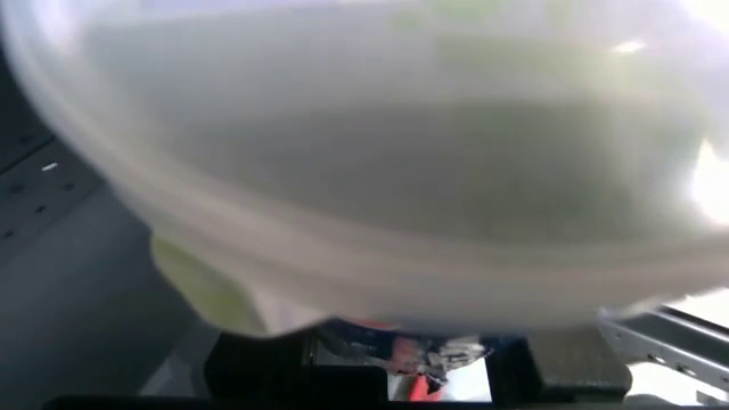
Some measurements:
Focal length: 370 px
Compare the point at <8, 256> with the point at <95, 362>: which one is closer to the camera?
Answer:
The point at <95, 362>.
Kindly provide the distance between the point at <7, 301> and the point at <137, 289>. [cm] No need to be exact. Say it as you would aloud.
Answer:
Eight centimetres.
Find the distance between the point at <137, 289> and the camera. [cm] No need to be exact. Say it as you would aloud.
Answer:
Twenty-four centimetres.
what is distance between the point at <80, 246> and the point at <34, 268>
[cm] No need to be exact. Say it as you would aloud.
Answer:
Three centimetres.
